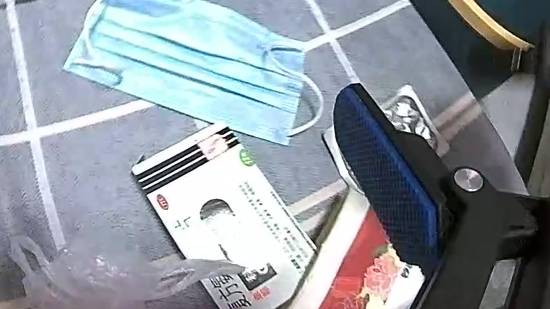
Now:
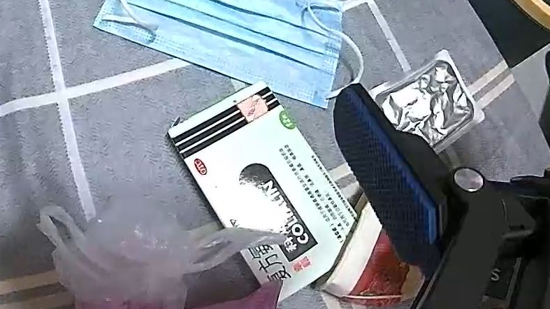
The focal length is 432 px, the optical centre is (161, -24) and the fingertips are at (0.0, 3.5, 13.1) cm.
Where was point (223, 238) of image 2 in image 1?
[185, 267]
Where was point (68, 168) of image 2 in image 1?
[39, 201]
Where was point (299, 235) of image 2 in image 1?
[258, 266]
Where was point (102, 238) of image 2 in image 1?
[69, 266]
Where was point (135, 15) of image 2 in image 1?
[102, 58]
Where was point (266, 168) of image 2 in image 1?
[226, 203]
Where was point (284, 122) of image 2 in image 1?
[244, 160]
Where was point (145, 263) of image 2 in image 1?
[109, 289]
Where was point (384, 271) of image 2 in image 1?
[344, 301]
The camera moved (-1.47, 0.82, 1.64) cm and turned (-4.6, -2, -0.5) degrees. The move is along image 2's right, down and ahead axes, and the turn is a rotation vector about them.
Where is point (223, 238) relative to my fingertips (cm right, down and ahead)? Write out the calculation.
Same point in image 1: (185, 267)
Lens distortion: too large to triangulate
Depth by eye ≈ 19.5 cm
Right of the camera ≈ 3.3 cm
Down from the camera ≈ 13.8 cm
Offset = (right, down, depth) - fingertips = (3.3, 13.8, 19.5) - (0.0, 3.5, 13.1) = (3.3, 10.3, 6.4) cm
Is that point where the fingertips would close? no
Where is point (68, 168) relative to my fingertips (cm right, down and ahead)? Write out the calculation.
Same point in image 1: (39, 201)
Lens distortion: too large to triangulate
Depth by eye ≈ 24.3 cm
Right of the camera ≈ -5.8 cm
Down from the camera ≈ 11.8 cm
Offset = (right, down, depth) - fingertips = (-5.8, 11.8, 24.3) - (0.0, 3.5, 13.1) = (-5.8, 8.3, 11.2) cm
Is that point where the fingertips would close? no
